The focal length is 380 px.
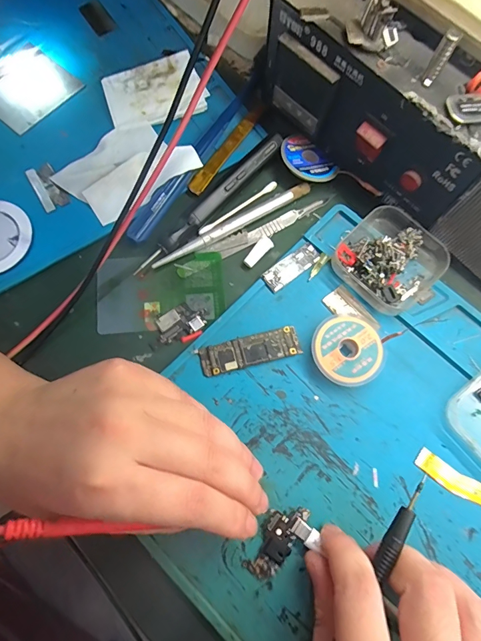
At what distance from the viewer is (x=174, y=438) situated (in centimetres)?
17.7

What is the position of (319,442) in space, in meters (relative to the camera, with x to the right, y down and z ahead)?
(0.048, 0.074, 0.232)

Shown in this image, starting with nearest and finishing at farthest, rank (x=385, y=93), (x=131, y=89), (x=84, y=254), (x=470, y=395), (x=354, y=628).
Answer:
(x=354, y=628), (x=385, y=93), (x=470, y=395), (x=84, y=254), (x=131, y=89)

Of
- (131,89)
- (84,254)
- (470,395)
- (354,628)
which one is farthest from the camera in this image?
(131,89)

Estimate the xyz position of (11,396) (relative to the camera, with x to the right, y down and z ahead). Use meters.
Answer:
(-0.118, 0.039, 0.196)

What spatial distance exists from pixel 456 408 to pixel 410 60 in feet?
0.674

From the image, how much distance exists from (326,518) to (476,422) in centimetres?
11.1

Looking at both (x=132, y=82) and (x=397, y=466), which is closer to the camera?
(x=397, y=466)

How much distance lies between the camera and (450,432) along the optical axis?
0.235 meters

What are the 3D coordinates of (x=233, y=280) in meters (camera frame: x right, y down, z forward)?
(-0.005, -0.028, 0.265)

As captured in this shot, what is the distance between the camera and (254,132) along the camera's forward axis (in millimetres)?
296

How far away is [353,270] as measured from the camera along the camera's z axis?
0.846 ft

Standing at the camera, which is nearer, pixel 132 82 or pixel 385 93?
pixel 385 93

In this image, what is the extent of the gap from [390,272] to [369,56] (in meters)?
0.123

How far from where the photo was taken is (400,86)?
0.205 metres

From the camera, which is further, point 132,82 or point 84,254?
point 132,82

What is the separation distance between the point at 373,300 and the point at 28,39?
34.3 centimetres

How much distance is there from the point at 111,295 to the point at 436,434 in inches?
8.96

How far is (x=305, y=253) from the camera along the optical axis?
26.6cm

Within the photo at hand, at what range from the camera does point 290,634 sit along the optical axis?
0.666 ft

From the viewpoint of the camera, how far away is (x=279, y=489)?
223 mm

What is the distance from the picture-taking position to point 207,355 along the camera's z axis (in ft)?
0.801

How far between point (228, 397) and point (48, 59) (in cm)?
30.3
